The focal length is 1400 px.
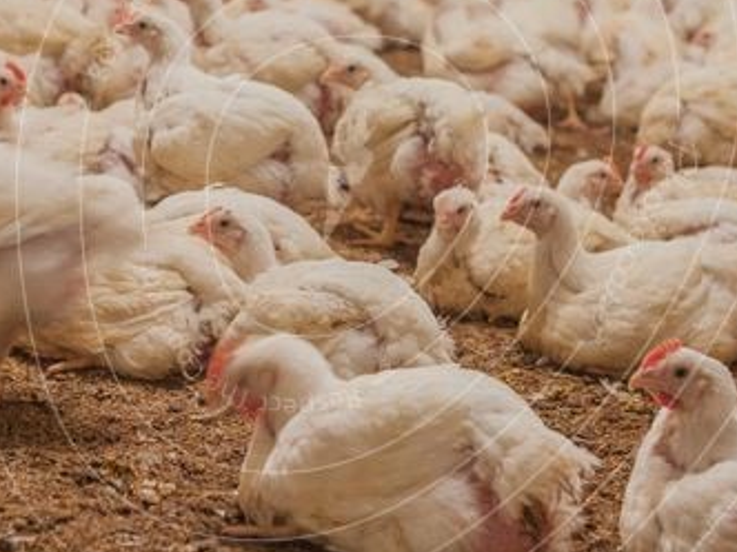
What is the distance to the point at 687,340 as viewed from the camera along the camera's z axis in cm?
335

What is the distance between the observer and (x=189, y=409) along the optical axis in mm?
3052

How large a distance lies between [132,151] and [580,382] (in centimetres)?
142

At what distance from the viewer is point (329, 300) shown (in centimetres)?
297

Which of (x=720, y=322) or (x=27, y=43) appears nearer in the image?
(x=720, y=322)

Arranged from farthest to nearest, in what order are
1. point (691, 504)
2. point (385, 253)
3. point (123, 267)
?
point (385, 253) > point (123, 267) > point (691, 504)

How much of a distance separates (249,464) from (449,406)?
0.42 metres

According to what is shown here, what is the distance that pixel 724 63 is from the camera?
5.63 meters

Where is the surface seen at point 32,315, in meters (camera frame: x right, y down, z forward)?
(-0.68, 0.08, 2.81)

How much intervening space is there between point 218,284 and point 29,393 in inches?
19.4

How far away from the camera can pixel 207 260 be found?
3.26 metres

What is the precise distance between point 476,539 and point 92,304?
1164 millimetres

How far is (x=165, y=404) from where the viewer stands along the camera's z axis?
306cm

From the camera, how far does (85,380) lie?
3.14 metres

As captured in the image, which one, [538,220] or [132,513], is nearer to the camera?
[132,513]

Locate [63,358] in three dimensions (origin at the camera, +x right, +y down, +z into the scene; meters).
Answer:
(-0.71, 0.19, 3.24)

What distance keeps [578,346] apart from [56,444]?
127 cm

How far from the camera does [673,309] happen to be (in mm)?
3391

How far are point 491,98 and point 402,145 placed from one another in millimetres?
977

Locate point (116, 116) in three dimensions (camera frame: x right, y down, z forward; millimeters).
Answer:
(-744, -472, 4099)

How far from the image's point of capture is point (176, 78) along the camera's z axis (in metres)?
4.32

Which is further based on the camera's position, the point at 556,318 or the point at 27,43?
the point at 27,43

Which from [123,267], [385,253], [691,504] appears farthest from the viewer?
[385,253]
